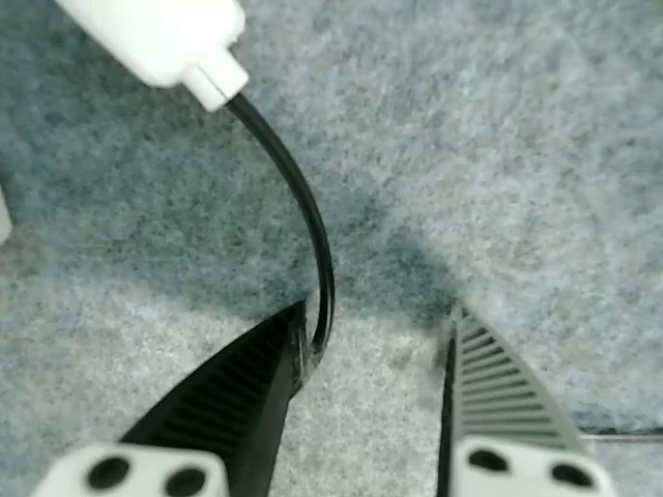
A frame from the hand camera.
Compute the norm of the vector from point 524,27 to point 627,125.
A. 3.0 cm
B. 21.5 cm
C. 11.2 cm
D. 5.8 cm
A
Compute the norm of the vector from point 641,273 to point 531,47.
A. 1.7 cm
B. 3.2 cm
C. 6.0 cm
C
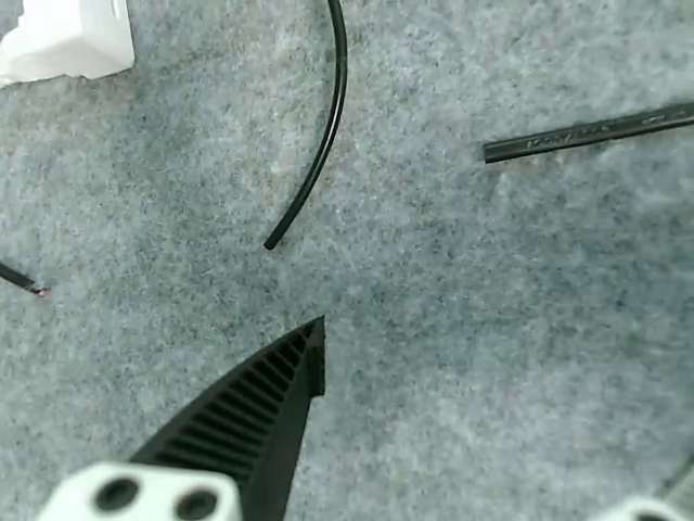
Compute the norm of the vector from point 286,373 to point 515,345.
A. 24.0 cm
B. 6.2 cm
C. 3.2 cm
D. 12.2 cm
B
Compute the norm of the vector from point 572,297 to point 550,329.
1.0 cm
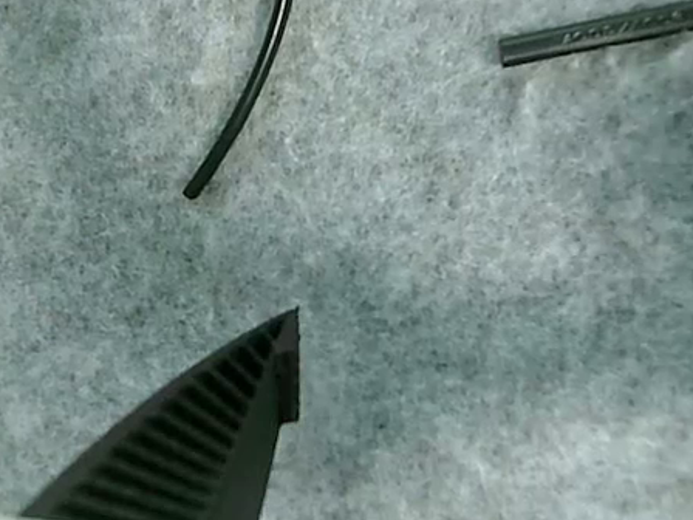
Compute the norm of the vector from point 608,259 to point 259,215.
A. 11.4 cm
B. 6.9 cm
B
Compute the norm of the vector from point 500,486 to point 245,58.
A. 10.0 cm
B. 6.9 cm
A
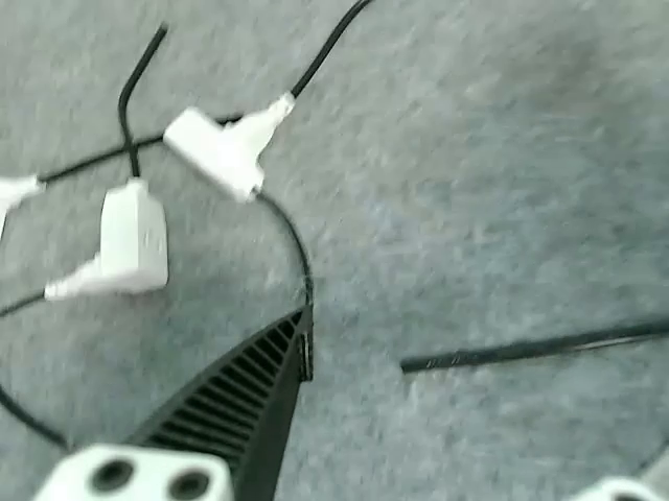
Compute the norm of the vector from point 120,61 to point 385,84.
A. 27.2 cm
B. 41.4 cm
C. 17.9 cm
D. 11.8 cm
C
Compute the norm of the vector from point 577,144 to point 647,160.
2.7 cm
